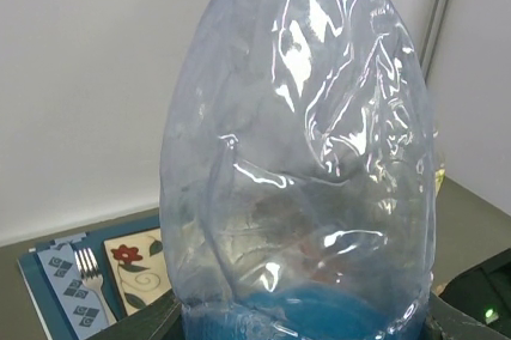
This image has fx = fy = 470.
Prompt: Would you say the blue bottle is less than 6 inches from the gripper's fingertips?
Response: Yes.

